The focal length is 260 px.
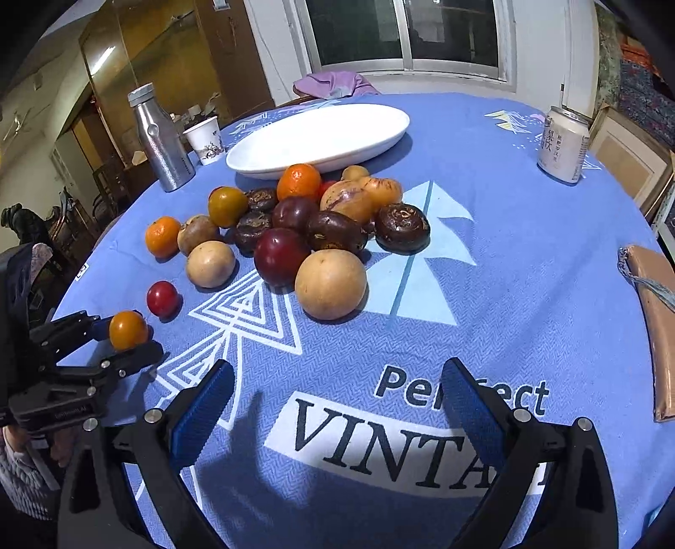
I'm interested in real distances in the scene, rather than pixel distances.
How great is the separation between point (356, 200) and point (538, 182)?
23.1 centimetres

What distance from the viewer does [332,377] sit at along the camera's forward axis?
13.6cm

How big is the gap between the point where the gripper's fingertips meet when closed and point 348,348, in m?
0.019

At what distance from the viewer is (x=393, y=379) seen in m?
0.129

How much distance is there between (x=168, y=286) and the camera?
183mm

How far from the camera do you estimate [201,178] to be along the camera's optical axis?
375 millimetres

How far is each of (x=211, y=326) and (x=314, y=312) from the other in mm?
84

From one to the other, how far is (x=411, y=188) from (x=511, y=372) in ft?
0.619

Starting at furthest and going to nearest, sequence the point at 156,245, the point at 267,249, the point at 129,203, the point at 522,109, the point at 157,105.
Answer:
the point at 129,203, the point at 522,109, the point at 157,105, the point at 156,245, the point at 267,249

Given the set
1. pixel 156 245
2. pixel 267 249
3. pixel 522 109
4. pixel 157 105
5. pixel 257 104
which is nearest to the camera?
pixel 267 249

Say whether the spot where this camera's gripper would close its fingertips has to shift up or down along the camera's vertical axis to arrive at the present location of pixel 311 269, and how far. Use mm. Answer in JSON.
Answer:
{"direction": "up", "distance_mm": 47}

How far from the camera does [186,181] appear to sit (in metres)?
0.387

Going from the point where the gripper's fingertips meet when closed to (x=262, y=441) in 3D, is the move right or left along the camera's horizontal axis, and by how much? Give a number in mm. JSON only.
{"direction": "left", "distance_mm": 41}

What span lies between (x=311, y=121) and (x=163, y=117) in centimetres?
26.7

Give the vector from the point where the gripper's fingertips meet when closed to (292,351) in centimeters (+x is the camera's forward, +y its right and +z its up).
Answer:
(2.3, -2.9, -0.2)

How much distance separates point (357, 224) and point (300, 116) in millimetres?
349

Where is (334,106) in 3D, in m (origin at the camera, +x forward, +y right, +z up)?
(0.377, -0.008, 0.319)

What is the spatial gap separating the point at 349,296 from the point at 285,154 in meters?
0.278

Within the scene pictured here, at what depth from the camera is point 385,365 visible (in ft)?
0.442

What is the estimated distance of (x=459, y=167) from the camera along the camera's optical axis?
251 mm

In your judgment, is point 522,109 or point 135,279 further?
point 522,109

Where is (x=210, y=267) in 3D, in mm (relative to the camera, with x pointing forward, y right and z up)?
(183, -99, 16)

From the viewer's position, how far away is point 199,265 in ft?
0.597

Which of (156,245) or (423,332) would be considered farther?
(156,245)

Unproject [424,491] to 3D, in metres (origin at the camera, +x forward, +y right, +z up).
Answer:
(0.087, 0.039, -0.092)

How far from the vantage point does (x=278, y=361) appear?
149 millimetres

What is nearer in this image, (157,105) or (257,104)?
(157,105)
